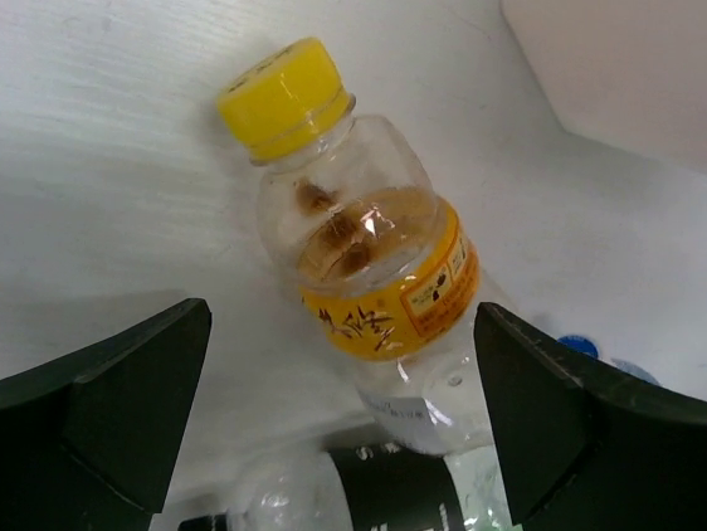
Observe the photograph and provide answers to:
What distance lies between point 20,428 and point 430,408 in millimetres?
125

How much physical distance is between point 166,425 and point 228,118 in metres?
0.078

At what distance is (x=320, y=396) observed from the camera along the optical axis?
20.5cm

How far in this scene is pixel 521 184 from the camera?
0.679ft

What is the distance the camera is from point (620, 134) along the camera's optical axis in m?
0.171

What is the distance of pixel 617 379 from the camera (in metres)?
0.087

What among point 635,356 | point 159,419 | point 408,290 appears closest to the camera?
point 159,419

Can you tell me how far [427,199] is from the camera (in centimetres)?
15.0

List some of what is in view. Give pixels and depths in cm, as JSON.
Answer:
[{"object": "yellow-capped bottle", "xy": [366, 264], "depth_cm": 14.0}]

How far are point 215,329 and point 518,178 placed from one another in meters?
0.135

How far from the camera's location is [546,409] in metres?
0.093

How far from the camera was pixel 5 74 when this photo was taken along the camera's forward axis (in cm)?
12.4

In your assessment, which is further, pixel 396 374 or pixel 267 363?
pixel 267 363

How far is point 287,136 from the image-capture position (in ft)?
0.402

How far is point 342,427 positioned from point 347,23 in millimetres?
159

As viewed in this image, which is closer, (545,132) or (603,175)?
(545,132)

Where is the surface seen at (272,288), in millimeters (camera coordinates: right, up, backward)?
(-29, -8, -178)

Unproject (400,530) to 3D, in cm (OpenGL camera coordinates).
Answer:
(1.7, -9.3, -17.4)
